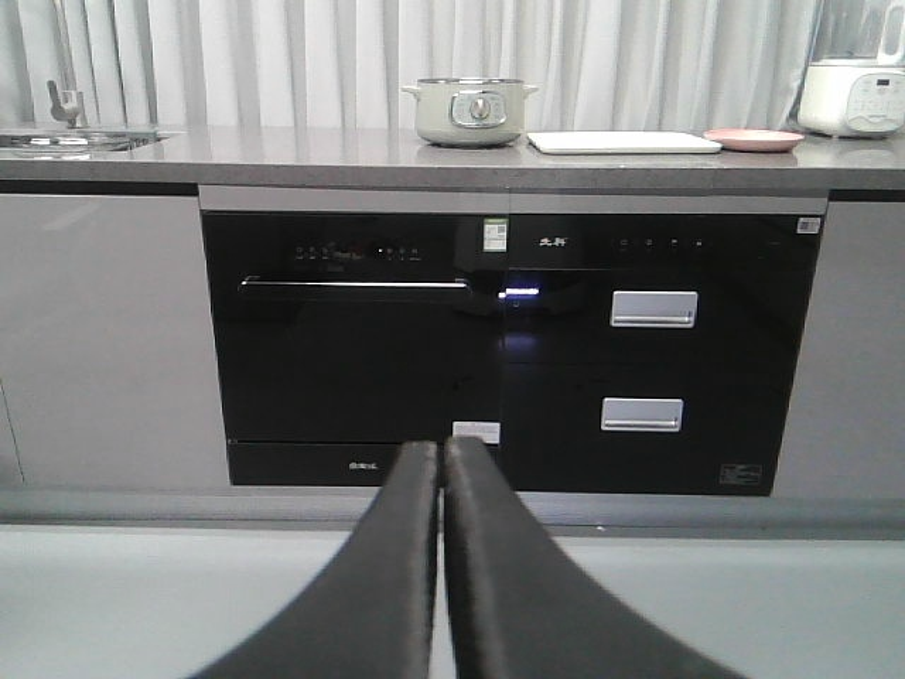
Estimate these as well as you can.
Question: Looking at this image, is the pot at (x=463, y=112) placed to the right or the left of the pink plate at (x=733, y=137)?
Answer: left

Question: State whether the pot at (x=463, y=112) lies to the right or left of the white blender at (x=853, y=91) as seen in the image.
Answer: left

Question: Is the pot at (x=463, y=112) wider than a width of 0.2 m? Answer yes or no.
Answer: no

